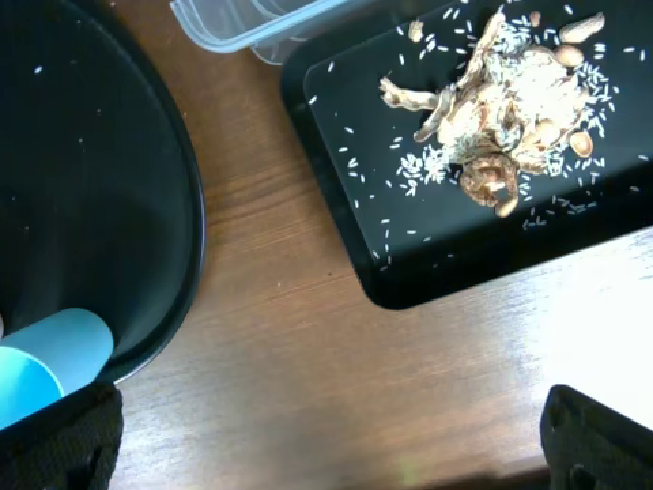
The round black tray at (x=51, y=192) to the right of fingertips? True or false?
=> false
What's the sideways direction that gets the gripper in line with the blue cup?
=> left
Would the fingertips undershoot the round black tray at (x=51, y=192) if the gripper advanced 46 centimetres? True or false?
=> false
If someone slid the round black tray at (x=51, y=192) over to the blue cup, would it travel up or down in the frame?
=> down
